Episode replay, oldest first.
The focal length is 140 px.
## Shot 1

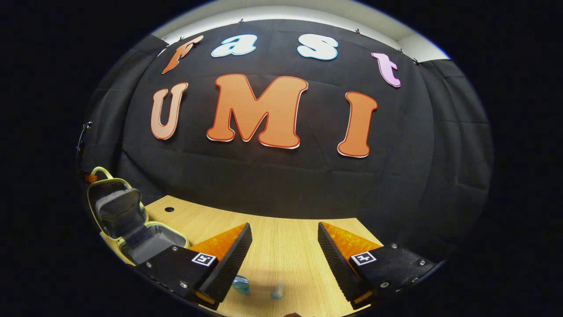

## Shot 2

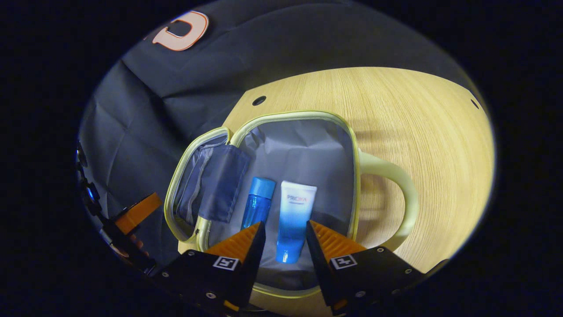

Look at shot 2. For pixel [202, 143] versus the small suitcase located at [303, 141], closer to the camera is the small suitcase located at [303, 141].
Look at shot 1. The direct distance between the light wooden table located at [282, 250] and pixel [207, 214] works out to 392 mm.
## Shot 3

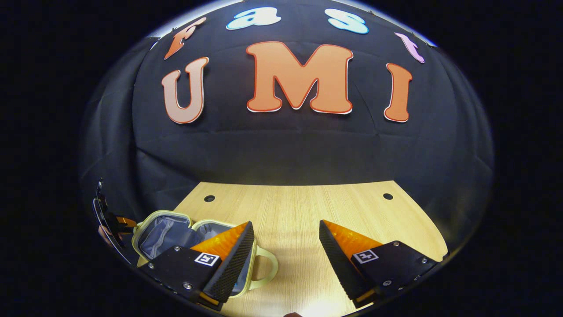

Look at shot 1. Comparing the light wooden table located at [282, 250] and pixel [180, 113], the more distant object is pixel [180, 113].
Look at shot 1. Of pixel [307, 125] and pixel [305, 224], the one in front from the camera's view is pixel [307, 125].
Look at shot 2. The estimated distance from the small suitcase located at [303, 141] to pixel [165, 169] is 684 mm.
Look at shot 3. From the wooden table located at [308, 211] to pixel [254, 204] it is 216 mm.
